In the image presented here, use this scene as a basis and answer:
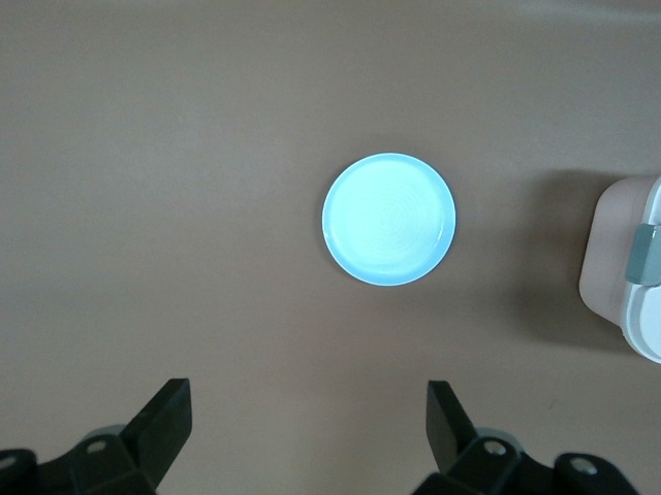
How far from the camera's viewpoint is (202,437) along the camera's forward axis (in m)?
0.632

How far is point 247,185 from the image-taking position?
575 millimetres

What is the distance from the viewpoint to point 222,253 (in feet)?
1.934

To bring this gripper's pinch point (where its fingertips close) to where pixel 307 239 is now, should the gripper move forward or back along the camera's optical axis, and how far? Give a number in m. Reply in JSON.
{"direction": "forward", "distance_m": 0.420}

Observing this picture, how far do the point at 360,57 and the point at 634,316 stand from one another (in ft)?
1.512

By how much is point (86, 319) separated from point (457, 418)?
25.33 inches

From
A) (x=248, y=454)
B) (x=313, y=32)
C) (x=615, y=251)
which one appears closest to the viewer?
(x=615, y=251)

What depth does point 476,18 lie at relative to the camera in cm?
53.6

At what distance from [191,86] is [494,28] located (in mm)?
423

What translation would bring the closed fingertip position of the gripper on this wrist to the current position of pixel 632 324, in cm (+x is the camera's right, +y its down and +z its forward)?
(33.9, 1.8, 27.2)

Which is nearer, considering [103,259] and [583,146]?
[583,146]

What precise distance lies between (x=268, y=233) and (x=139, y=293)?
8.52 inches

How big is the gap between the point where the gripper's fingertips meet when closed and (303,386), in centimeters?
47.6

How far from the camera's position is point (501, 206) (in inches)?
22.48

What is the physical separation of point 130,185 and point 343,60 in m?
0.352

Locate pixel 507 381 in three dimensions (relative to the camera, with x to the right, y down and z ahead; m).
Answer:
(0.265, 0.197, 0.607)

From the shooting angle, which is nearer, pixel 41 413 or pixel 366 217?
pixel 366 217

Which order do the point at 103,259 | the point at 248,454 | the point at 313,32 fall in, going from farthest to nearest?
the point at 248,454 → the point at 103,259 → the point at 313,32

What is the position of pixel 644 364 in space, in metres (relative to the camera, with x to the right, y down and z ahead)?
(0.468, 0.170, 0.597)

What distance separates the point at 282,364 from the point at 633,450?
56.1cm

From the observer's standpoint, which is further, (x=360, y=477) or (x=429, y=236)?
(x=360, y=477)

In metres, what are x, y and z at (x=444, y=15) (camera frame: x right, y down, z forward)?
(0.150, -0.320, 0.537)

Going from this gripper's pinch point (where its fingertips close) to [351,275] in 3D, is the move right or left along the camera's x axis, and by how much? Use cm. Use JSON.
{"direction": "right", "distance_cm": 3.7}

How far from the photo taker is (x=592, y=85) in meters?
0.545

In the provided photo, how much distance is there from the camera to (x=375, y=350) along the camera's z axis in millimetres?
605

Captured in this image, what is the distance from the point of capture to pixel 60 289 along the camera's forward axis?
60.2cm

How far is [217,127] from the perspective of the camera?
1.851 feet
